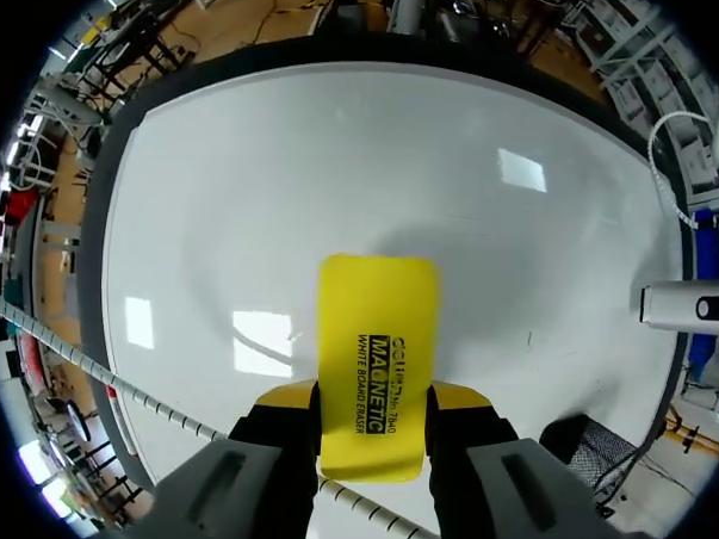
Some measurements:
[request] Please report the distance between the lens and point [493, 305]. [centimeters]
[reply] 16.5
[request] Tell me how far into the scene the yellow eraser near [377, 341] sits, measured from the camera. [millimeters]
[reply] 91
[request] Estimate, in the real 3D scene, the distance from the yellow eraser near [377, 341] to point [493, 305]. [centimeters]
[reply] 11.7
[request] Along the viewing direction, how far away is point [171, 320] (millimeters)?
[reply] 176
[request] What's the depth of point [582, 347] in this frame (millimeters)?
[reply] 158
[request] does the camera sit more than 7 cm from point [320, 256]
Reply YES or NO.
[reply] YES
